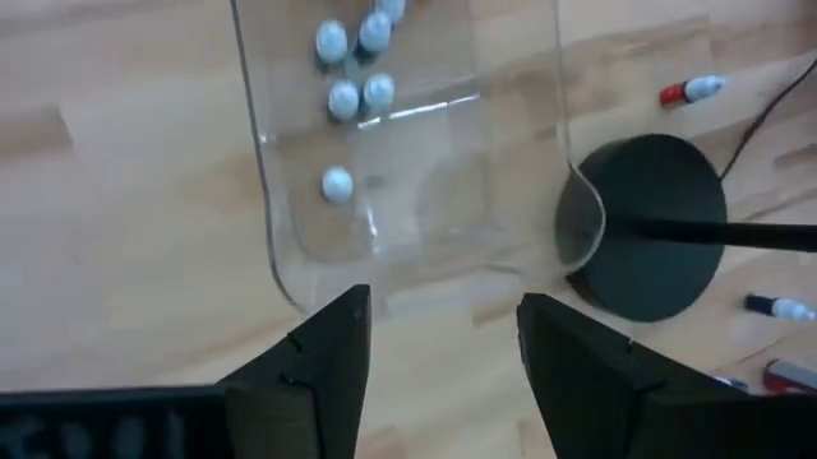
teleop check: sideways distance from claw to the bottle at column 684, row 93? (in inches) Reply in plain English.
=> Maybe 8.2 inches to the right.
What's the distance to the bottle at column 684, row 93 from the camera position? (in inches) Reply in plain English.
=> Roughly 13.0 inches from the viewpoint.
In the gripper's own coordinates, how far up or down is the bottle at column 684, row 93 from its approach axis? (in inches) Reply in plain English.
=> About 1.9 inches up.
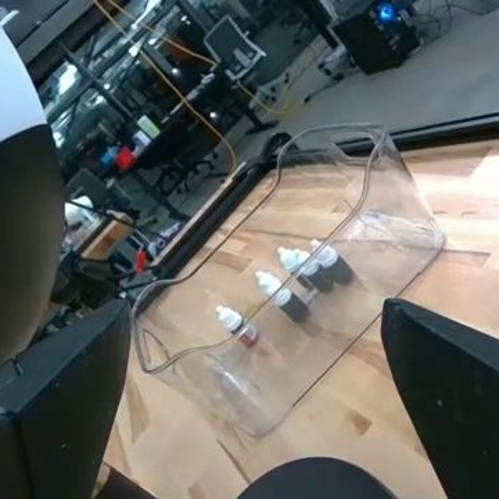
teleop check: sideways distance from claw to the bottle at column 291, row 305? (in inches) Reply in plain English.
=> Maybe 2.0 inches to the right.
What's the distance to the bottle at column 291, row 305 from the camera position? (in inches) Reply in plain English.
=> Roughly 16.5 inches from the viewpoint.
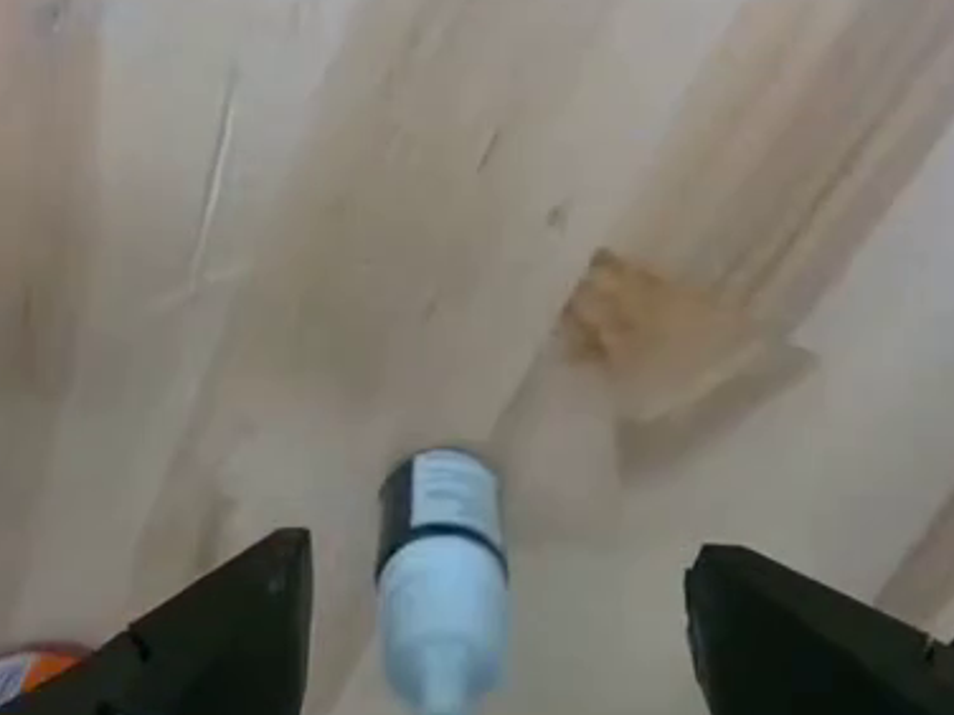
teleop check: sideways distance from claw to the small white-capped bottle at column 440, row 566? (in inches) Reply in plain English.
=> Maybe 0.4 inches to the left.
What's the distance to the small white-capped bottle at column 440, row 566 from the camera position? (in inches) Reply in plain English.
=> Roughly 4.3 inches from the viewpoint.
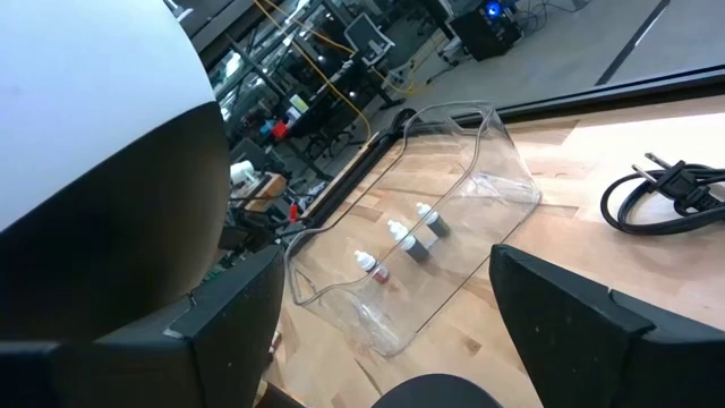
teleop check: sideways distance from claw to the vial at column 434, row 221? (in inches) Reply in plain English.
=> Maybe 2.8 inches to the right.
What's the distance to the vial at column 434, row 221 from the camera position? (in inches) Reply in plain English.
=> Roughly 16.5 inches from the viewpoint.
